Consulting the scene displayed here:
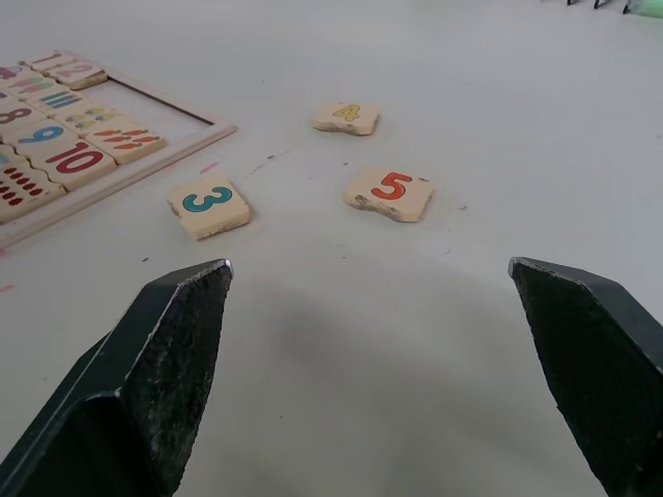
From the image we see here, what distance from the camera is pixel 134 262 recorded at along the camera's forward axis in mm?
154

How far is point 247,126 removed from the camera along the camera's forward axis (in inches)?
9.11

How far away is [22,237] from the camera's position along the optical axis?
0.161 m

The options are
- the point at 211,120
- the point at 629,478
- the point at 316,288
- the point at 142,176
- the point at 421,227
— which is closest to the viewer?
the point at 629,478

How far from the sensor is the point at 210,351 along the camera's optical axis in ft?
0.282

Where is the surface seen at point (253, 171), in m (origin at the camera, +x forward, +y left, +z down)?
(0.199, 0.039, -0.038)

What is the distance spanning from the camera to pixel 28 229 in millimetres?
165

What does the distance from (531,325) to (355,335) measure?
55 mm

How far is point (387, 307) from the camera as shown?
138 millimetres

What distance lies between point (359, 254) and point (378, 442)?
0.071 m

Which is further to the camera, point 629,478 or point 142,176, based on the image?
point 142,176

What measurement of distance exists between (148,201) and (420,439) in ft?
0.487

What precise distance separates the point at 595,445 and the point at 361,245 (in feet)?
0.339

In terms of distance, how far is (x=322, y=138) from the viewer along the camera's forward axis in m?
0.223

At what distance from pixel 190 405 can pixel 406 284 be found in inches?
3.59

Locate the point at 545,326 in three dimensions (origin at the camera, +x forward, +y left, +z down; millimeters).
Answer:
(86, -46, 17)

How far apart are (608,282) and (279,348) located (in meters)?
0.089

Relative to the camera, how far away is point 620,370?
6.4 cm

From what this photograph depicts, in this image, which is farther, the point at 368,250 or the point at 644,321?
the point at 368,250

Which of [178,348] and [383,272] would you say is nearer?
[178,348]

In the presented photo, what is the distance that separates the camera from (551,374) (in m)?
0.084

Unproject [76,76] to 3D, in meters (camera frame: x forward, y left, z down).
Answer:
(0.275, 0.177, -0.120)

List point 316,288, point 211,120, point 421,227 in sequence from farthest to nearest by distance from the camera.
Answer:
point 211,120 → point 421,227 → point 316,288
